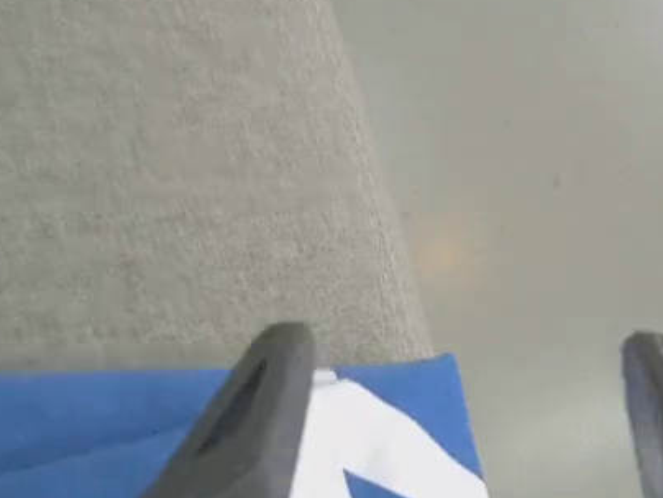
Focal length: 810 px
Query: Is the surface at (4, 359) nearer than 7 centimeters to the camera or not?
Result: No
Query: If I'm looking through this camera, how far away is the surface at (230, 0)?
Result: About 22.8 centimeters
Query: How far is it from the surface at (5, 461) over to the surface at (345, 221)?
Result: About 10.7 centimeters
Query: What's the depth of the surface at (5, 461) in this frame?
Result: About 16.1 centimeters
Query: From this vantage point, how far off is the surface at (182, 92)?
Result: About 20.8 centimeters
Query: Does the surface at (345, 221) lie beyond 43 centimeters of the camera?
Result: No
